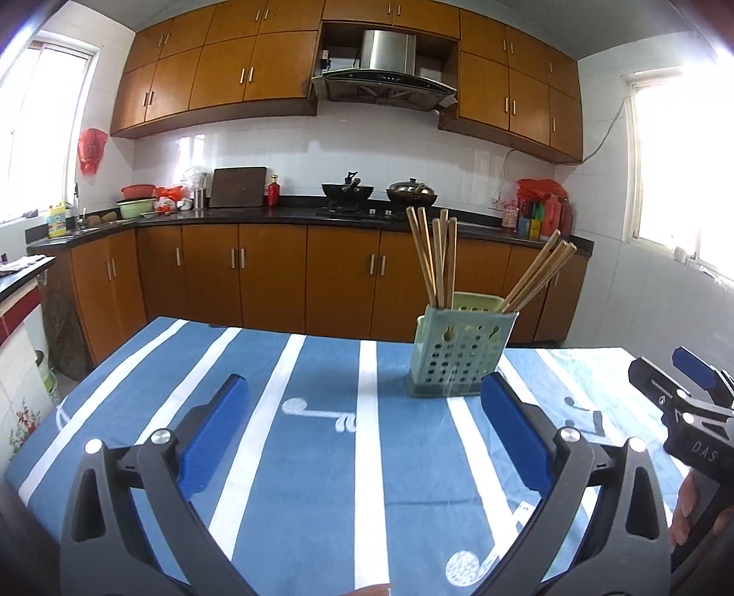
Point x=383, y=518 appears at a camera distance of 20.6 centimetres.
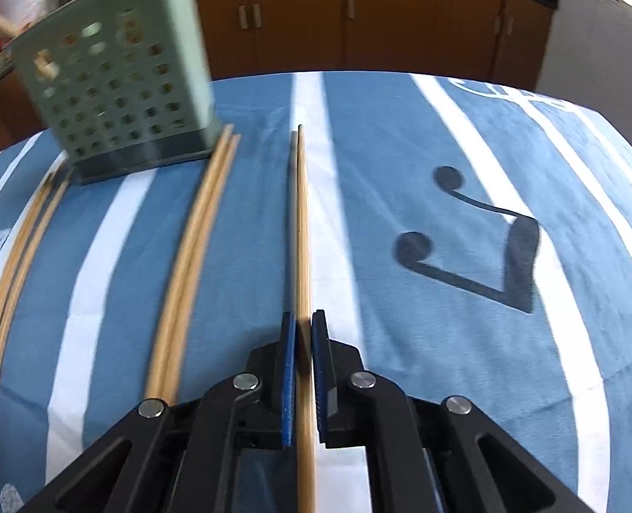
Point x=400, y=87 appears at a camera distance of 27.1 centimetres.
